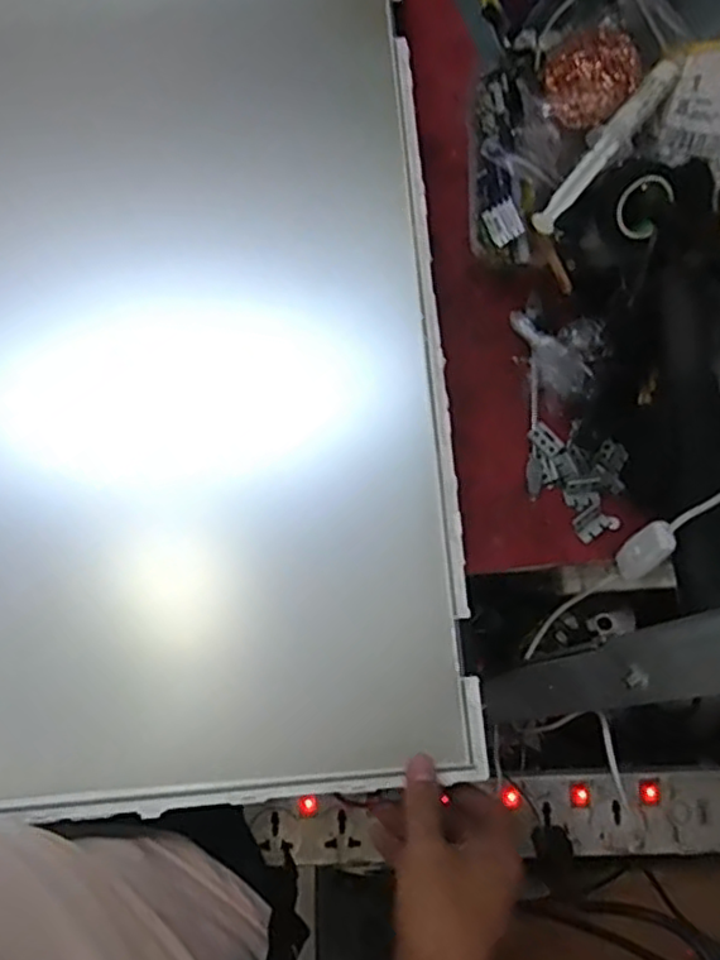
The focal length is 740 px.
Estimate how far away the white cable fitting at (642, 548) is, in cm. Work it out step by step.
Edge pixels: (617, 572), (673, 530)
Physical span ≈ 4.7 cm
Apparent span = √((673 - 617)² + (572 - 530)²) = 70 px
Depth = focal length · physical span / apparent span = 740 · 4.7 / 70 = 49.7 cm
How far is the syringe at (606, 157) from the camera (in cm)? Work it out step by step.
Edge pixels: (677, 60), (537, 232)
Physical span ≈ 14.8 cm
Apparent span = √((677 - 537)² + (232 - 60)²) = 222 px
Depth = focal length · physical span / apparent span = 740 · 14.8 / 222 = 49.3 cm
